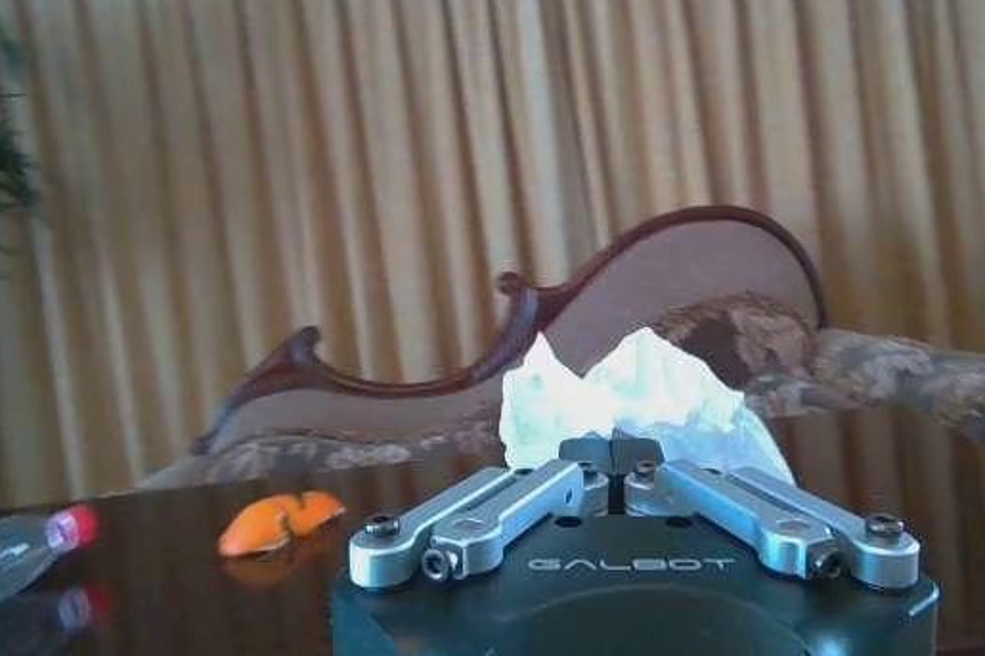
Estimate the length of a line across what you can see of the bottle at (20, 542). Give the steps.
Physical size ≈ 5.1 cm
Edge pixels: (7, 516), (37, 576)
Size in pixels = √((37 − 7)² + (576 − 516)²) = 67 px
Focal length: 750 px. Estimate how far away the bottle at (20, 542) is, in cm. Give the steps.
Distance from the camera = focal length × physical size ÷ size in pixels = 750 × 5.1 ÷ 67 = 57.1 cm
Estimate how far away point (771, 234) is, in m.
1.958
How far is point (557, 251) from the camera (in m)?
2.457
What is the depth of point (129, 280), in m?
2.543
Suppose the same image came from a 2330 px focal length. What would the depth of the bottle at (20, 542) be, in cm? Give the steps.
Distance from the camera = focal length × physical size ÷ size in pixels = 2330 × 5.1 ÷ 67 = 177.4 cm
